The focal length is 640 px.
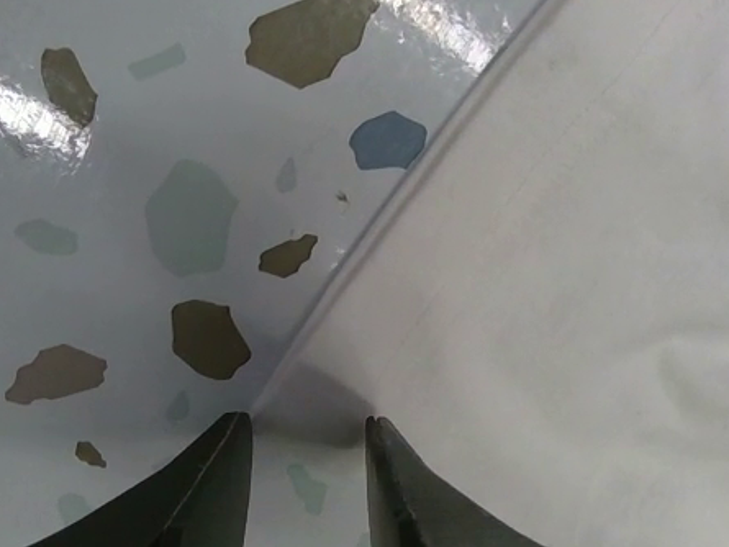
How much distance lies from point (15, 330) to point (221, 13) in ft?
0.25

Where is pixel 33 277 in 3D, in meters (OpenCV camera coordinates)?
(-0.067, 0.001, 0.127)

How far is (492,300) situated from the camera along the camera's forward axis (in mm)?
152

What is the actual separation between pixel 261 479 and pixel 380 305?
0.05 m

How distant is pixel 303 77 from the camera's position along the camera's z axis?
125 mm

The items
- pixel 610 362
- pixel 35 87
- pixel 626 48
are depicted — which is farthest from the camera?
pixel 610 362

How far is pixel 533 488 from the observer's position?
7.00 inches

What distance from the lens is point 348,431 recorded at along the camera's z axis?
0.16 m

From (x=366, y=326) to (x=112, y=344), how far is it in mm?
56

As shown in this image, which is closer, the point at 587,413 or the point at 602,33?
the point at 602,33

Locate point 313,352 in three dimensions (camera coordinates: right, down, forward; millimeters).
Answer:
(-12, 19, 147)

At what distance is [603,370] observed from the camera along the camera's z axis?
16.7 cm

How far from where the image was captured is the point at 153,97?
0.12m

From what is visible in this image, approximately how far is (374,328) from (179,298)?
0.04 m

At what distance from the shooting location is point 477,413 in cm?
16.3

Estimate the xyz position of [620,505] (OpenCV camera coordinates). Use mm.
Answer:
(76, 69, 188)

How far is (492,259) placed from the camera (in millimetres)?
148

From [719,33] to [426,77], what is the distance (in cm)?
6.4

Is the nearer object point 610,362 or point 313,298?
point 313,298

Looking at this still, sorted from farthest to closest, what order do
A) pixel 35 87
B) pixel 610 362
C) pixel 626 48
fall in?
pixel 610 362 → pixel 626 48 → pixel 35 87

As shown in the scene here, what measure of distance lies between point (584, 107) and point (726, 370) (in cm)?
8.9

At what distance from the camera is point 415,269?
0.476ft
